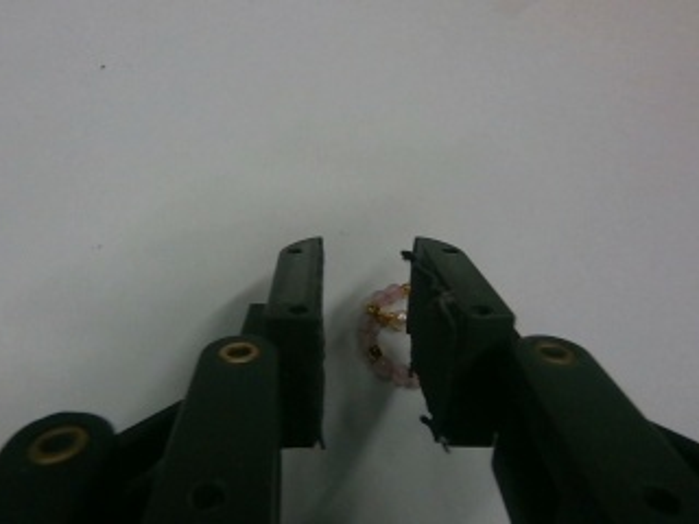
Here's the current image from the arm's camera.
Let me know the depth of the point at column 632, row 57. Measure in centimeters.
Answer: Somewhere near 18.6 cm.
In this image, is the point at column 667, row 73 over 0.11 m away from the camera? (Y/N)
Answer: Y
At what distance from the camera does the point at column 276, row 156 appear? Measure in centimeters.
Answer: Approximately 14.3 cm.
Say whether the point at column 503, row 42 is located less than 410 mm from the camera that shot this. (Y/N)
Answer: Y
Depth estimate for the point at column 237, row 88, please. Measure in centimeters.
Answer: That's 15.4 cm.
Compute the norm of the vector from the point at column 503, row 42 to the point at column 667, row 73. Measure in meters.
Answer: roughly 0.063 m
